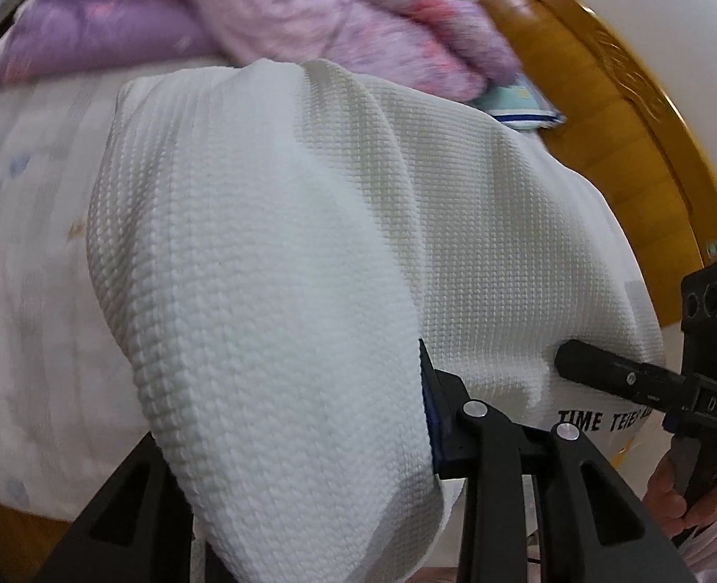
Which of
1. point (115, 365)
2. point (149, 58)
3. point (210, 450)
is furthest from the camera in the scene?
point (149, 58)

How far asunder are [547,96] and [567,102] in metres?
0.102

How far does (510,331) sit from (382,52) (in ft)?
2.580

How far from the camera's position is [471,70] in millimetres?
733

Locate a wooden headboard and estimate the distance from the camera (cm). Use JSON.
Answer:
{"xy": [622, 145], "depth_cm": 75.4}

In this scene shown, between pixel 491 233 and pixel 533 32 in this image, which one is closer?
pixel 491 233

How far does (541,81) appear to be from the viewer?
97.2 cm

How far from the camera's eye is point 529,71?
1.002 m

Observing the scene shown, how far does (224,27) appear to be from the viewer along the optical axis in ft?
1.632

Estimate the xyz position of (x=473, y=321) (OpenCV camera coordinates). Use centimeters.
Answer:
(4.5, 1.2, 11.7)

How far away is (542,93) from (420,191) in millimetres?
1400

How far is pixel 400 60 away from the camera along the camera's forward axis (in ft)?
2.077

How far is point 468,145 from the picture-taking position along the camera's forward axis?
0.116 meters

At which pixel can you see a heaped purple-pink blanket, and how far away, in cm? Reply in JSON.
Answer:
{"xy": [272, 6], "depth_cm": 50.5}

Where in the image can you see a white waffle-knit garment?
[281, 228]

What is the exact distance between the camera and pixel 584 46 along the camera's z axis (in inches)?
29.56

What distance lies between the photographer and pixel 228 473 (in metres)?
0.044

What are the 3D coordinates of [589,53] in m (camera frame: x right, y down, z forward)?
(0.950, -0.952, 0.746)

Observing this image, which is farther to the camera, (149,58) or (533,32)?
(533,32)

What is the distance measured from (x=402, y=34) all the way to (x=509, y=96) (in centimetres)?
53.4
